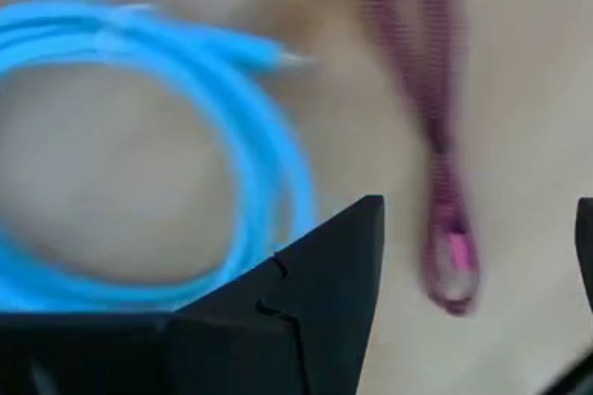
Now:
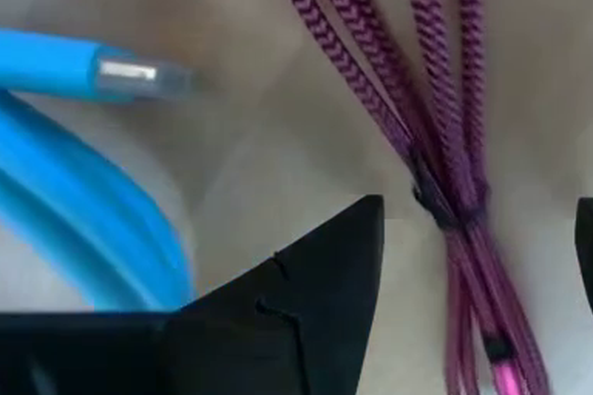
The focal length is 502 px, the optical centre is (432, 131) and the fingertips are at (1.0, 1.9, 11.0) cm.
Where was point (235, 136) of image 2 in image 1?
[328, 96]
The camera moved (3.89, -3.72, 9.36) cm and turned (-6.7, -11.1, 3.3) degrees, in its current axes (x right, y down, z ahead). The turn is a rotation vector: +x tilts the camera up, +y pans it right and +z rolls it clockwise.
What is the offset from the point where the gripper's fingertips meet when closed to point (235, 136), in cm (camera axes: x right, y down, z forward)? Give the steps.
In image 1: (328, 96)
Lens distortion: small
With the camera's turn undone = (328, 96) rotated by (6.7, 11.1, -3.3) degrees = (422, 41)
Parallax in x = 422 - 235 = 187 px
Pixels from centre = 422 - 432 = -10 px
Depth = (focal length * move right - pixels from centre * move ahead) / parallax = (502 * 3.89 - (-10) * 9.36) / 187 = (1952.78 - (-93.6)) / 187 = 2046.38 / 187 = 10.9 cm
Right of the camera = (x - centre x) * depth / focal length = (235 - 432) * 10.9 / 502 = -4.3 cm
Down from the camera = (y - centre y) * depth / focal length = (136 - 131) * 10.9 / 502 = 0.1 cm
Offset = (right, down, depth) - fingertips = (-4.3, 0.1, 10.9) - (1.0, 1.9, 11.0) = (-5.3, -1.8, -0.1) cm
Between the fingers? no
